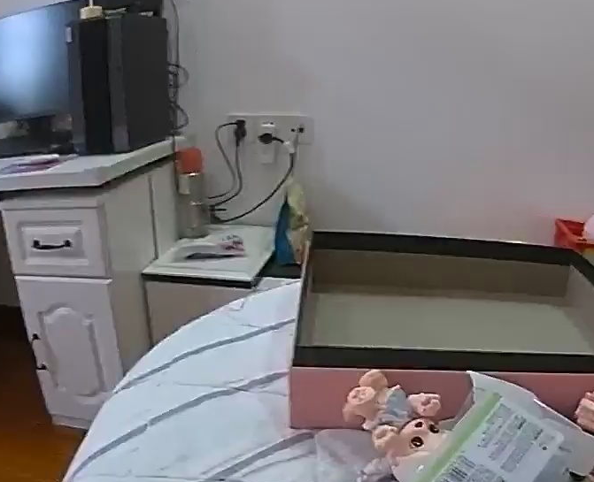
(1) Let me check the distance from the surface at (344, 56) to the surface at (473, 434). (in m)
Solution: 1.40
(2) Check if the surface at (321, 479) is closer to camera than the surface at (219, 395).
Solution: Yep
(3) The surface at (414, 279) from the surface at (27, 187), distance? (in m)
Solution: 1.00
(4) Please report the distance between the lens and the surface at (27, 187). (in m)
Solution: 1.17
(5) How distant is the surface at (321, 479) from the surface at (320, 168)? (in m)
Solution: 1.36
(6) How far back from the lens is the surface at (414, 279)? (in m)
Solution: 0.54
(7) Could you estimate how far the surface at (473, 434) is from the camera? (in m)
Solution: 0.24
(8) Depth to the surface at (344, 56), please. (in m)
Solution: 1.49
